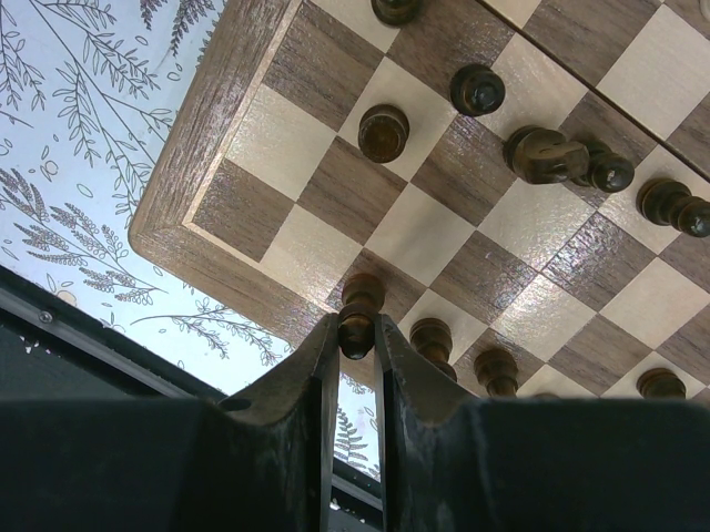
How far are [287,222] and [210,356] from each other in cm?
10.0

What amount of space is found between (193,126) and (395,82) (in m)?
0.073

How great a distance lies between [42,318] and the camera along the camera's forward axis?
0.236 metres

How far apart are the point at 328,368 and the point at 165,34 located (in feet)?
0.486

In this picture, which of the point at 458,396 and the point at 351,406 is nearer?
the point at 458,396

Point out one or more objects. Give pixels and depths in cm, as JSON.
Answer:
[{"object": "board", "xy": [211, 144], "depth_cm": 15.7}]

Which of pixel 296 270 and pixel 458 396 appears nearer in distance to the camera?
pixel 458 396

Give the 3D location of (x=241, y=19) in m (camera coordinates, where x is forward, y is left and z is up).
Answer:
(0.140, 0.038, 0.082)

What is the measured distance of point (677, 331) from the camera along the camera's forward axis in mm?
172

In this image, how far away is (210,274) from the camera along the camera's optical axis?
17.8 cm

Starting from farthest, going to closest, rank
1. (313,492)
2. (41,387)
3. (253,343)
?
(41,387), (253,343), (313,492)

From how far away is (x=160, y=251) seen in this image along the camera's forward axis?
0.577ft

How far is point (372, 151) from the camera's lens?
123mm

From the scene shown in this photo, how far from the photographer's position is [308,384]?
0.284ft

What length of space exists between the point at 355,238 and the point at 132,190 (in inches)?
4.16

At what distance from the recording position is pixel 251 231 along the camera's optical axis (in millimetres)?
169

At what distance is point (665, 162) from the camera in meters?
0.146

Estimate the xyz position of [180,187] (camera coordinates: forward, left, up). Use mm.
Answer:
(164, 68, 31)
